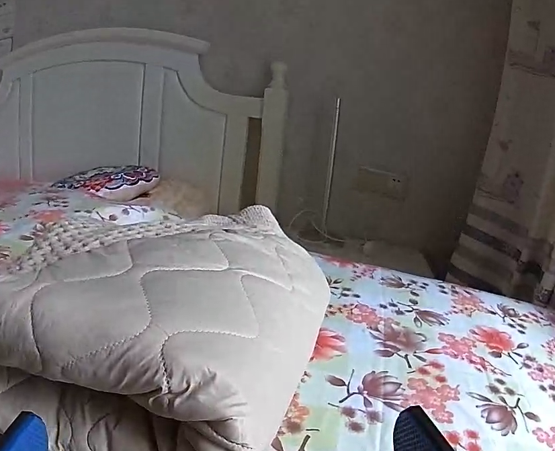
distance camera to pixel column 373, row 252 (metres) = 1.312
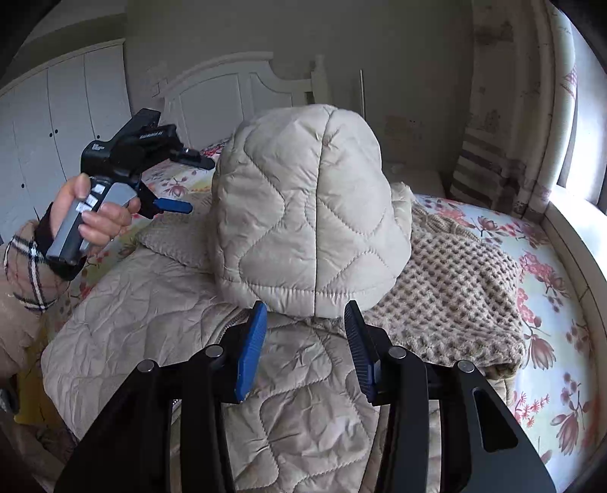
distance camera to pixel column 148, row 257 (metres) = 0.308
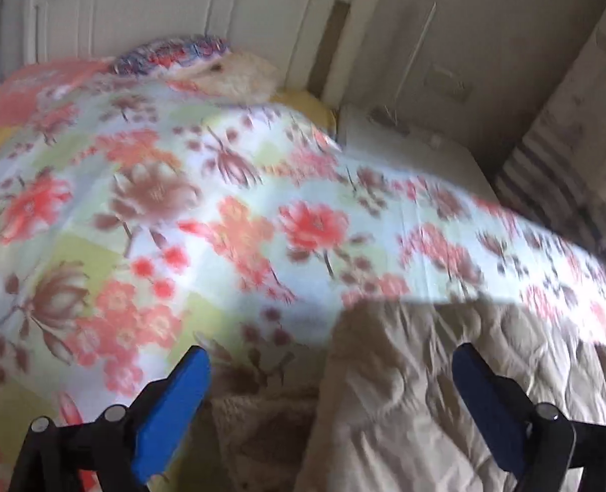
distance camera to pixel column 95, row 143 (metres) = 0.253
